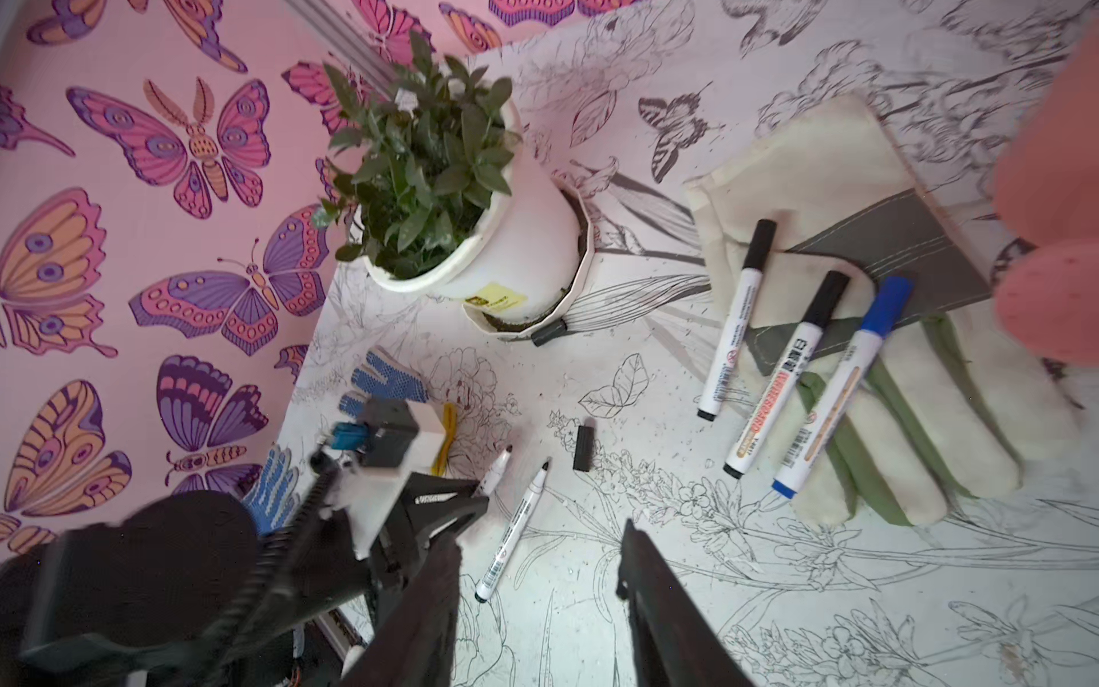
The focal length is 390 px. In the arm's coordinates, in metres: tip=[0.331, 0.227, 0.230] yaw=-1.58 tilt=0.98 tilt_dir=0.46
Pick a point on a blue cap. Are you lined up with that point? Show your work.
Blue cap: pixel (886, 304)
Where the gripper would land, going straight down: (712, 513)
Gap right in the picture ≈ 0.116 m
Gap up in the picture ≈ 0.108 m
Picture right, in the arm's axes = (cos(yaw), sin(yaw)) = (cos(-1.58), sin(-1.58)) = (-0.009, -1.000)
Picture up, in the arm's axes = (-sin(yaw), cos(yaw)) = (1.000, -0.009)
Move = gap right * picture right + gap up * picture up = 0.116 * (-0.009, -1.000) + 0.108 * (1.000, -0.009) = (0.107, -0.117) m
New position = tip + move = (0.331, 0.227) + (0.107, -0.117) = (0.438, 0.110) m
Distance to move = sqrt(0.107^2 + (-0.117)^2) = 0.159 m
Lined up (within 0.02 m)? 0.159 >= 0.02, so no
